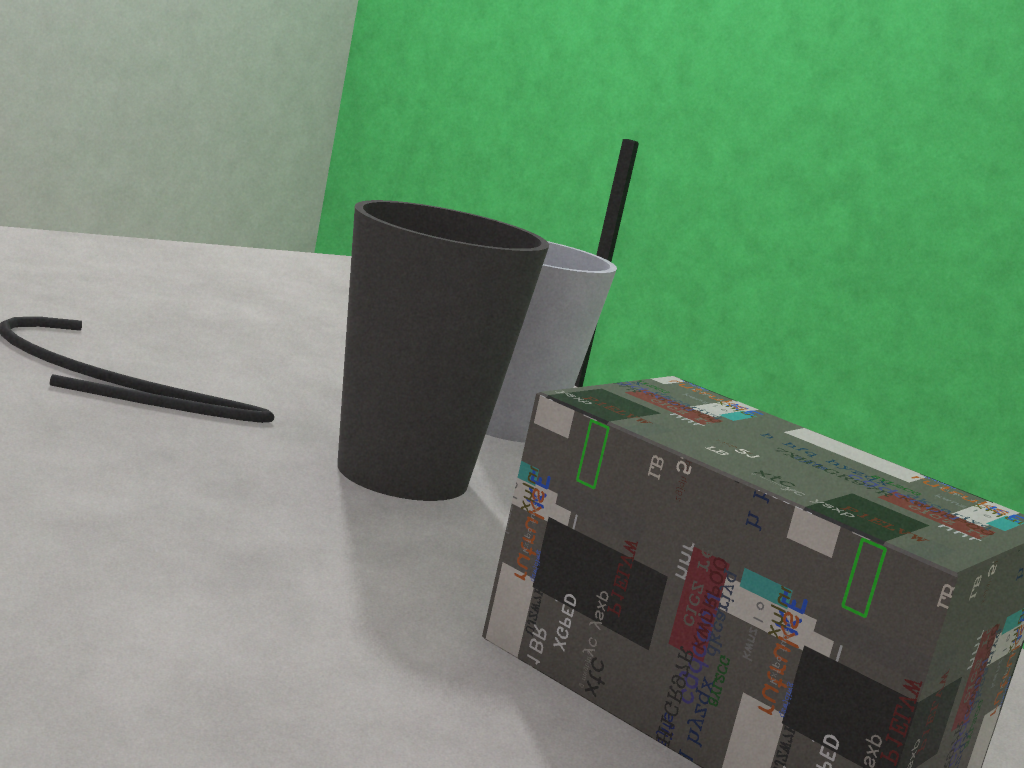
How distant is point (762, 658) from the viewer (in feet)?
1.172

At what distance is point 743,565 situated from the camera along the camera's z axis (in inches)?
14.13

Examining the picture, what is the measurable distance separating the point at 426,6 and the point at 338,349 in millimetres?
3217

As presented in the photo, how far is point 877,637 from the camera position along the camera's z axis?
0.336 metres

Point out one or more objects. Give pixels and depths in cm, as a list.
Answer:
- cup [428,342]: 49.6 cm

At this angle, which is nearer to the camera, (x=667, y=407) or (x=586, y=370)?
(x=667, y=407)

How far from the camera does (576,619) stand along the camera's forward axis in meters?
0.396

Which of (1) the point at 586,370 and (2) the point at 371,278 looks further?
(1) the point at 586,370

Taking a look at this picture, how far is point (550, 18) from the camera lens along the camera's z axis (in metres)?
3.485

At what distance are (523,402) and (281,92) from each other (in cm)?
337.9

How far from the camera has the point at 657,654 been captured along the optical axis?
37.8 cm

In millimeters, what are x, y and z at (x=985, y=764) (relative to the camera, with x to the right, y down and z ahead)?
(140, 112, 410)

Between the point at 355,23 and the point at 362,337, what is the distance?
11.789ft

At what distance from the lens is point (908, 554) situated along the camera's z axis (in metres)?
0.330

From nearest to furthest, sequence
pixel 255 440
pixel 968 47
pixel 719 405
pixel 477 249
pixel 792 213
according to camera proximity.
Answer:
pixel 719 405, pixel 477 249, pixel 255 440, pixel 968 47, pixel 792 213

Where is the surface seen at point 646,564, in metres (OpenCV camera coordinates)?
(0.037, 0.049, 0.379)

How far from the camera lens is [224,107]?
370.0cm

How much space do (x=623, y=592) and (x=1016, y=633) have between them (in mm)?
107
